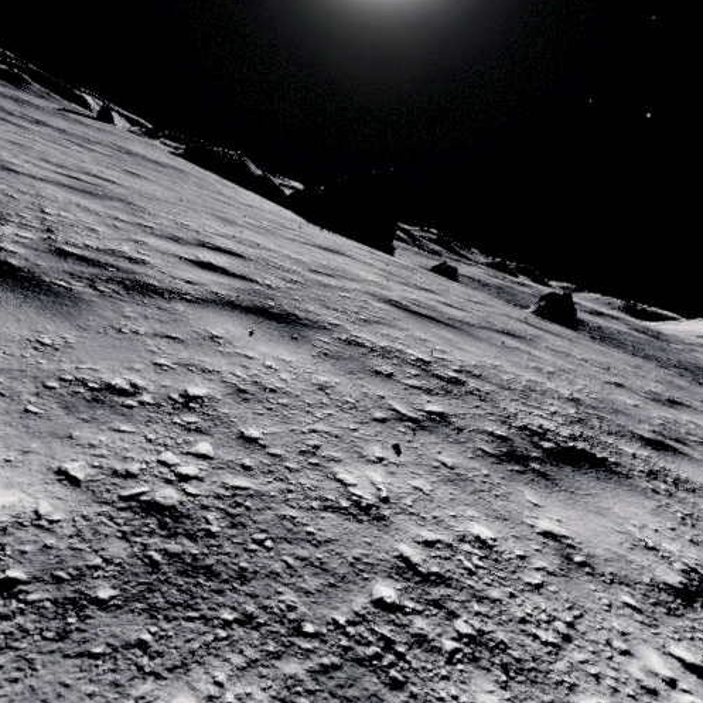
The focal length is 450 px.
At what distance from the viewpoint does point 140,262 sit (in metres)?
3.53

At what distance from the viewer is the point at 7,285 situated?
90.1 inches

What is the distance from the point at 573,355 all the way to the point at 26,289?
6399 millimetres

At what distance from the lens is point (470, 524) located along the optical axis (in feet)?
5.24

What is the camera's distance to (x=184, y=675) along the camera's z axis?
0.83 m

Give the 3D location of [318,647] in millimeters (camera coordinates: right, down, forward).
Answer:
(-70, 644, 965)

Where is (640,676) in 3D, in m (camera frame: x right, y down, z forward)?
(0.77, 0.87, 1.17)

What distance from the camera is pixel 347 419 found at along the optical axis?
209 cm

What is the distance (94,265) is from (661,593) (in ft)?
11.5

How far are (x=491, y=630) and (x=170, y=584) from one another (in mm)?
818

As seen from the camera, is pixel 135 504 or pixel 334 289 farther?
pixel 334 289

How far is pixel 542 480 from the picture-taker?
84.1 inches

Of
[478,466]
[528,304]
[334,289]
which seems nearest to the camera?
[478,466]

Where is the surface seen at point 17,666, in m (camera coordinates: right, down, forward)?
(-0.56, 0.53, 0.76)

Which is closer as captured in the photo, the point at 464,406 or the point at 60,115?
the point at 464,406

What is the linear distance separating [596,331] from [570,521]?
69989 mm

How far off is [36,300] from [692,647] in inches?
116

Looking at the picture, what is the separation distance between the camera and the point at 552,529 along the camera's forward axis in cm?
174

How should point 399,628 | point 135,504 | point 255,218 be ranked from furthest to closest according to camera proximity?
point 255,218, point 135,504, point 399,628

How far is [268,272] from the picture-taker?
15.8 ft

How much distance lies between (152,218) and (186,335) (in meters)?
3.86

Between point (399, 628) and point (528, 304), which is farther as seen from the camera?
point (528, 304)

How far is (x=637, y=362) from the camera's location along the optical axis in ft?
27.6
